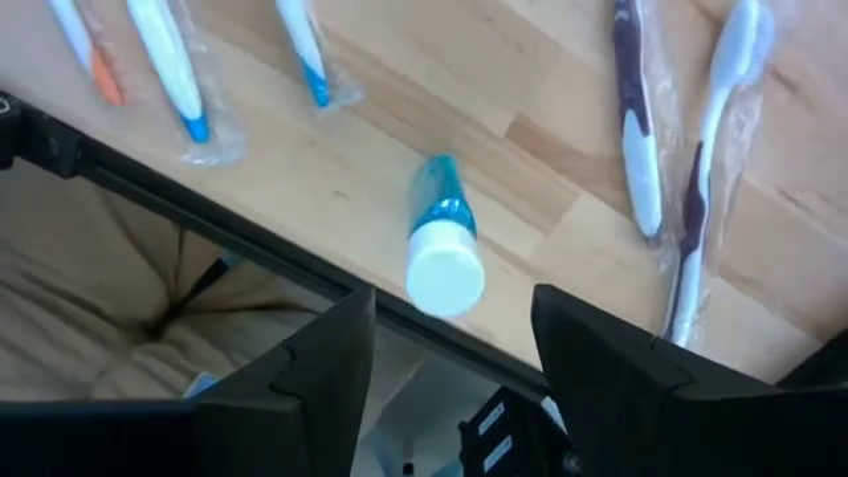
Operator: Need to know the nearer one: the toothbrush near 746,41 or the white cap.
Robot: The white cap
Operator: How wide does the hand have to open to take the white cap?
Robot: 2 cm
